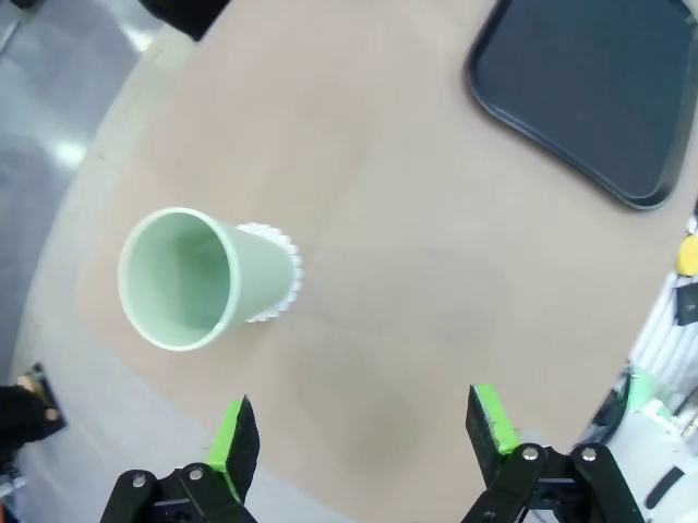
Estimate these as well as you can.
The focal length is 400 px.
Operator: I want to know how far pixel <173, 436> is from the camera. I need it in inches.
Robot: Depth: 53.6 in.
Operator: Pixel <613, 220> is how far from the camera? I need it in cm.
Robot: Around 33.4 cm.
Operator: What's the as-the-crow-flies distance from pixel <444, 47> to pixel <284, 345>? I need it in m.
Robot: That's roughly 0.346 m.
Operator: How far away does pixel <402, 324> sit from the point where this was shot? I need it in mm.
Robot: About 364 mm from the camera.
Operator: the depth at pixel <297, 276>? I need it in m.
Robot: It's about 0.377 m away.
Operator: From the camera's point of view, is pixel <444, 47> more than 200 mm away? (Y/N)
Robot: Y
